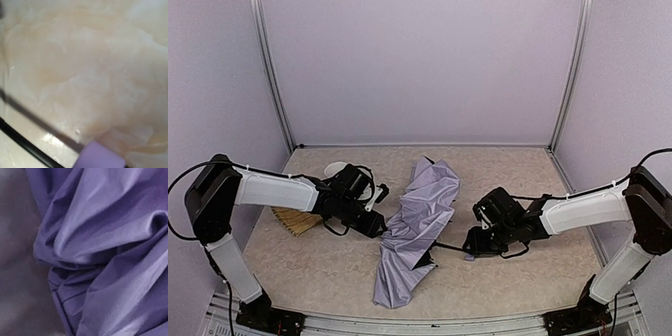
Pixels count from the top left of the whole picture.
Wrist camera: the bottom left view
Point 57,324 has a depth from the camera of 13.1 centimeters.
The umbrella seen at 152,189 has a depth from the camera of 8.7 centimeters.
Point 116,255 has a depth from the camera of 9.1 centimeters.
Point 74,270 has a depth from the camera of 10.9 centimeters.
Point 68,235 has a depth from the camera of 8.9 centimeters.
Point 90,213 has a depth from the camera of 8.6 centimeters.
